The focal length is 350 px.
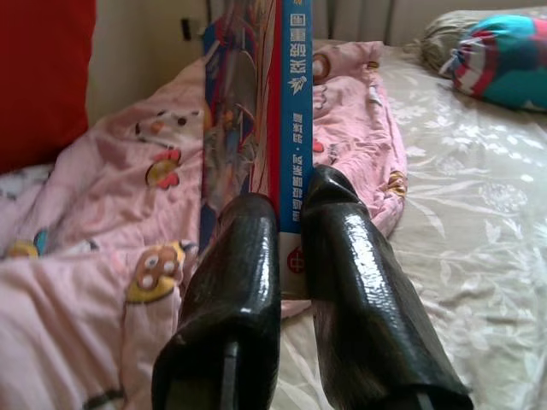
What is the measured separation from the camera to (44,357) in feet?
0.917

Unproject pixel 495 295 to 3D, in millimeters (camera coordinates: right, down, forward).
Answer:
(314, 130, 464)

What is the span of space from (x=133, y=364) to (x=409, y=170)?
593 mm

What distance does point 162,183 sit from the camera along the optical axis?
0.585 meters

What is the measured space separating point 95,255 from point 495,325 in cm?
48.7

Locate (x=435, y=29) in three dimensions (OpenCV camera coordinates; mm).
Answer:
(524, -539, 1056)

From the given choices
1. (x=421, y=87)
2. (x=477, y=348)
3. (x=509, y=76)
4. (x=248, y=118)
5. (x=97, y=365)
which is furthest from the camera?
(x=421, y=87)

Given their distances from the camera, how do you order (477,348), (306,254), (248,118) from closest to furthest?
1. (306,254)
2. (248,118)
3. (477,348)

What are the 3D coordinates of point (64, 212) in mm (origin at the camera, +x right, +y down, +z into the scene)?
(-314, 17, 524)

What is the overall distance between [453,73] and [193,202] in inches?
33.81

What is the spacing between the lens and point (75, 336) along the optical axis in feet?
0.966

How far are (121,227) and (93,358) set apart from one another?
9.54 inches

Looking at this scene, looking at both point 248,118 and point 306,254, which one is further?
point 248,118

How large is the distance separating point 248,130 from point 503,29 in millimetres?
1010

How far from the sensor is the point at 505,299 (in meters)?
0.460

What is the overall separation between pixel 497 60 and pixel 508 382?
79.6cm

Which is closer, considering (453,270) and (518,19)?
(453,270)

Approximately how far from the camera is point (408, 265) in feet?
1.648

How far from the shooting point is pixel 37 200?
0.510 metres

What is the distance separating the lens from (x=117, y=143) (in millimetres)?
691

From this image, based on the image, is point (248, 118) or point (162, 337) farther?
point (162, 337)

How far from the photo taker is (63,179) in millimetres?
568

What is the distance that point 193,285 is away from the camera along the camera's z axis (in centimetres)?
6.7
